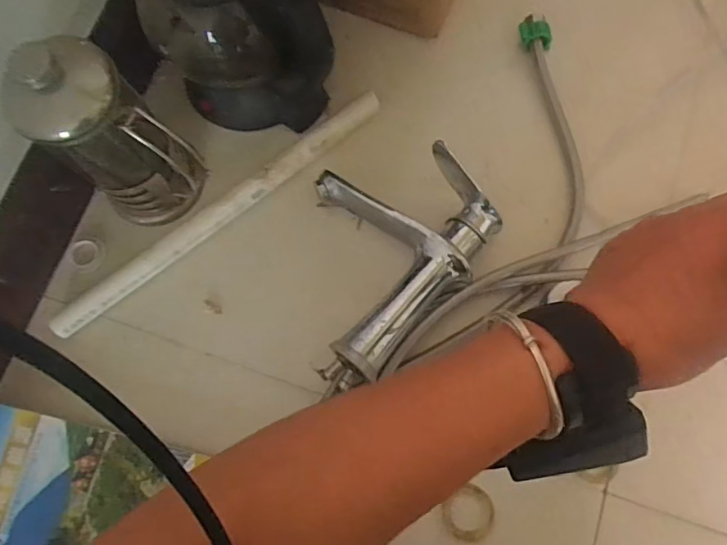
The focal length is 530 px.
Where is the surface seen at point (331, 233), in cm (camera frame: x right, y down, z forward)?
(-3.4, -4.1, 55.4)

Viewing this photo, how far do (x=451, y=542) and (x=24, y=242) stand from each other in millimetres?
511

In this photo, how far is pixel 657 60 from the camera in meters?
0.58

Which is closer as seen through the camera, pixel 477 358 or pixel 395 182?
pixel 477 358

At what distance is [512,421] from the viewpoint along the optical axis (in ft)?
0.72

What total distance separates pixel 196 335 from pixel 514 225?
34.8 centimetres

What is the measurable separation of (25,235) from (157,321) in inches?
6.44

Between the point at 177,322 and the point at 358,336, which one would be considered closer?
the point at 358,336

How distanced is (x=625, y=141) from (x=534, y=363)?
438 mm

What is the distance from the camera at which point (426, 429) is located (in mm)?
220

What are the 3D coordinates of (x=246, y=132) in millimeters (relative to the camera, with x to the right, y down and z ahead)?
(-129, -153, 582)

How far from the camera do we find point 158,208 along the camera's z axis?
0.56 m

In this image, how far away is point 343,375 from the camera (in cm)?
47.6

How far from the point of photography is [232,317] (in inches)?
21.33

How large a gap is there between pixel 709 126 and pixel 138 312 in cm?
62.9

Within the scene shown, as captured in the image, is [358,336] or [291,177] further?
[291,177]

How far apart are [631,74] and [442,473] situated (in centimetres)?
54.2

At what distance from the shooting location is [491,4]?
629 millimetres

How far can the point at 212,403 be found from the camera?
0.51m

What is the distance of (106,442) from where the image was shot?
1.668 ft

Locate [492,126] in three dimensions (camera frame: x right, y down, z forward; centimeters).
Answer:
(14.2, -16.1, 57.9)

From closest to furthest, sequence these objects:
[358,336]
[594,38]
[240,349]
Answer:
[358,336], [240,349], [594,38]

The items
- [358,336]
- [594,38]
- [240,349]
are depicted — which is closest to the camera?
[358,336]
